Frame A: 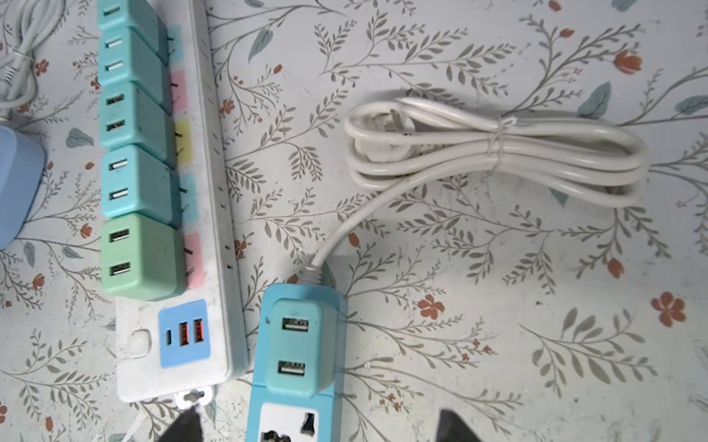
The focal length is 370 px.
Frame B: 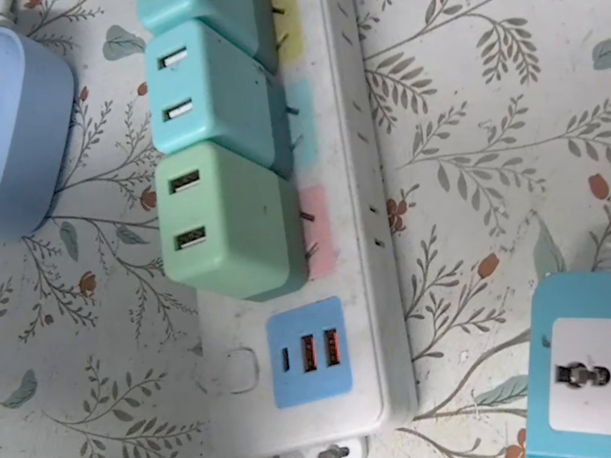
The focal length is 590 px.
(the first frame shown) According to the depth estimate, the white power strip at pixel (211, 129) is 266 mm from the camera.
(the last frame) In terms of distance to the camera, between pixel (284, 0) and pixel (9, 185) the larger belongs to pixel (9, 185).
